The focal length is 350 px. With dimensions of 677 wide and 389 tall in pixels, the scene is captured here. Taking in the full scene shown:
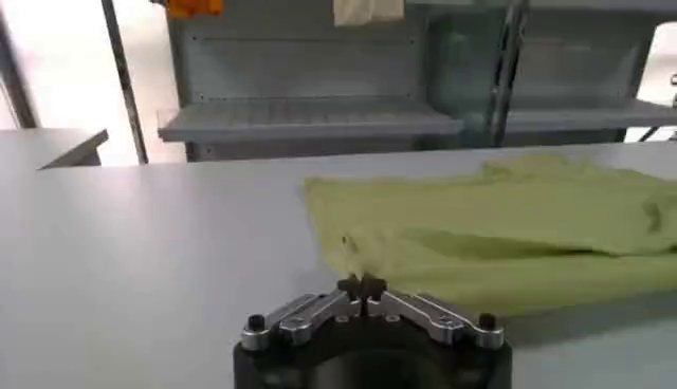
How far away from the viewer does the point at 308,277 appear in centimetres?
29.2

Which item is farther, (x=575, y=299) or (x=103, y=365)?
(x=575, y=299)

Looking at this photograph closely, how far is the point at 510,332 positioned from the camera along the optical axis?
0.24m

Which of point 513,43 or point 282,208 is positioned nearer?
point 282,208

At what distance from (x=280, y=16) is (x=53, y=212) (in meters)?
1.05

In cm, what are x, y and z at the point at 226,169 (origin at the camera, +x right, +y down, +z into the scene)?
(-16.4, -4.2, 50.7)

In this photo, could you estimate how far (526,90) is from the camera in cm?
149.1

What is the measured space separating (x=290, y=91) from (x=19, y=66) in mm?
1074

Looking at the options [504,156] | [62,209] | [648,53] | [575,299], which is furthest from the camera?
[648,53]

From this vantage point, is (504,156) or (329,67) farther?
(329,67)

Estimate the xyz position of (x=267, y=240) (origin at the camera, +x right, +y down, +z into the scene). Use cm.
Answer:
(-7.1, 4.1, 34.1)

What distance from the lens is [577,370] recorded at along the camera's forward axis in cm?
21.3

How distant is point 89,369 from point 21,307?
0.10 metres

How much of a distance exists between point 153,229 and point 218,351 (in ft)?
0.60

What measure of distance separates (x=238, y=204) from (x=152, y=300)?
164 millimetres

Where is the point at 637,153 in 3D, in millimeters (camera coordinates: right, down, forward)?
(535, -81, 622)

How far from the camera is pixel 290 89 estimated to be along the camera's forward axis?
131.3cm

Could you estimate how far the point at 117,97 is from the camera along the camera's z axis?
145.2cm

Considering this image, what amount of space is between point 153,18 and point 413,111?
1006mm

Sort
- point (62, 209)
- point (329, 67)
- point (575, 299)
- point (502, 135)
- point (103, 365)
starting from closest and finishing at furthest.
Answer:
point (103, 365)
point (575, 299)
point (62, 209)
point (502, 135)
point (329, 67)

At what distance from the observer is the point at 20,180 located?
1.499 feet

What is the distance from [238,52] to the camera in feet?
4.03

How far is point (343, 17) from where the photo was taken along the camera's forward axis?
90.0cm
